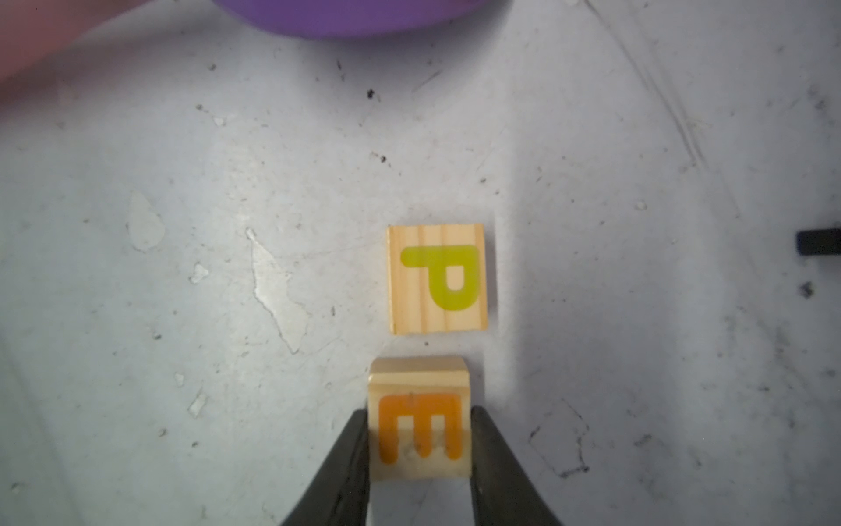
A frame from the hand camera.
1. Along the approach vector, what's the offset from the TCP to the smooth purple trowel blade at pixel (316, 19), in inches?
0.9 inches.
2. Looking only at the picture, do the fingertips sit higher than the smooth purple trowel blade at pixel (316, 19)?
No.
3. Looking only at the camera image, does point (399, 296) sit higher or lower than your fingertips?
Point (399, 296) is higher in the camera image.
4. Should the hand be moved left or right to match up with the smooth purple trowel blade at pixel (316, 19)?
It's left for the smooth purple trowel blade at pixel (316, 19).
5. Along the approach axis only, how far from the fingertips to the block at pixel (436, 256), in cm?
Something like 1.6 centimeters.
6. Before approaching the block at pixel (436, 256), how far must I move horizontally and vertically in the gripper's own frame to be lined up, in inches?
In the gripper's own frame, pointing the fingers straight at the block at pixel (436, 256) calls for a shift of 0.2 inches to the right and 1.9 inches up.
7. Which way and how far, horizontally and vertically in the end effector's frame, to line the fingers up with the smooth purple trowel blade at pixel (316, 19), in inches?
In the gripper frame, pointing the fingers straight at the smooth purple trowel blade at pixel (316, 19) calls for a shift of 1.0 inches to the left and 4.1 inches up.
